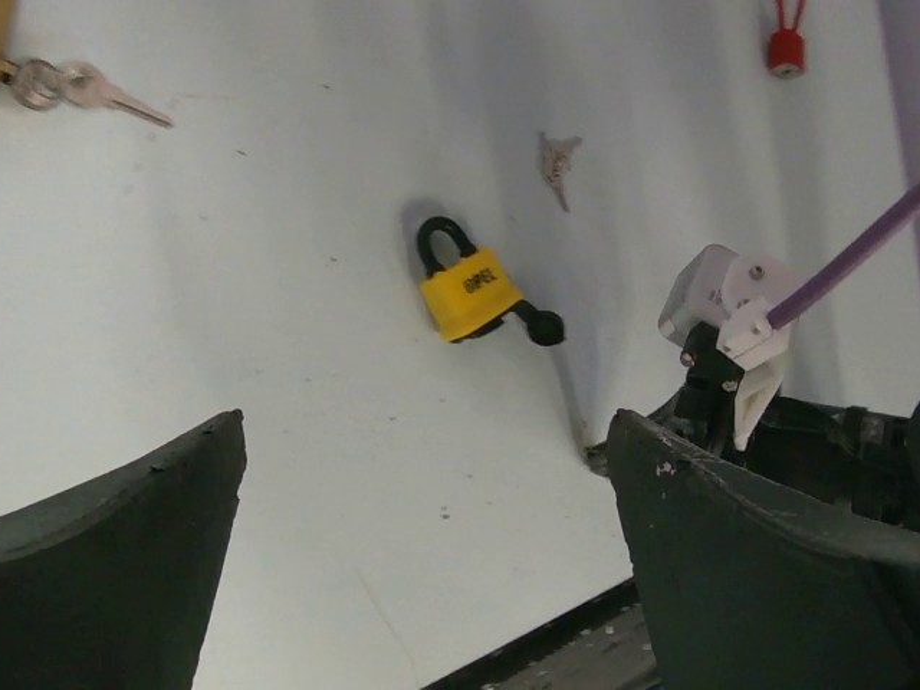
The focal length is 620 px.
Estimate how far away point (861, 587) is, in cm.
6.1
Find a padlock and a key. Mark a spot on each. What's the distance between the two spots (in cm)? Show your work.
Padlock: pixel (470, 293), depth: about 32.2 cm
Key: pixel (89, 92), depth: about 25.8 cm
Gap in the image plane: about 18.2 cm
Depth gap = 32.2 - 25.8 = 6.4 cm
Total distance = sqrt(gap in the image plane^2 + depth gap^2) = sqrt(18.2^2 + 6.4^2) = 19.3 cm
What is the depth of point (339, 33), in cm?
32.3
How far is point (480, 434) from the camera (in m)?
0.353
